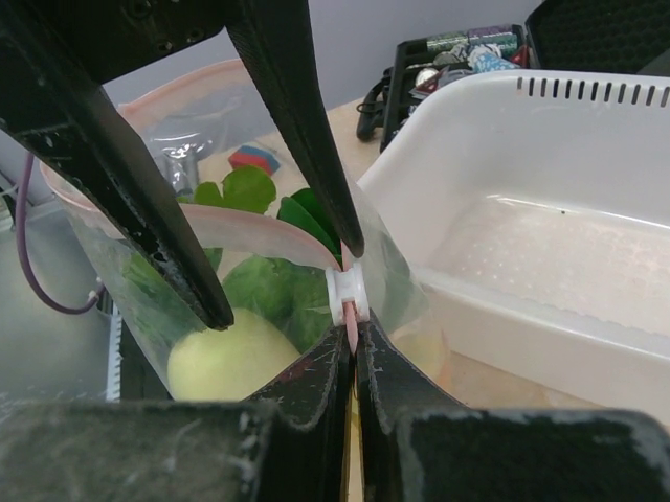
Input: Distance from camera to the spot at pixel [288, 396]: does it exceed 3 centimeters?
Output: yes
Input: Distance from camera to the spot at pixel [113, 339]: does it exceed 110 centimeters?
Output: no
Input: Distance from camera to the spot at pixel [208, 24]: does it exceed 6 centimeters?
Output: yes
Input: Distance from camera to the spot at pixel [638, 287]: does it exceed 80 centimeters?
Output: no
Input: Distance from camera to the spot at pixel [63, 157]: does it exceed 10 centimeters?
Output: no
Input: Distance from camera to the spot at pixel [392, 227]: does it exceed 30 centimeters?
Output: yes
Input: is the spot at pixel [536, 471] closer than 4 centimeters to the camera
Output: yes
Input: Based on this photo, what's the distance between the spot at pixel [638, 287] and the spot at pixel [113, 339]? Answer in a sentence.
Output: It comes to 56.7 centimeters.
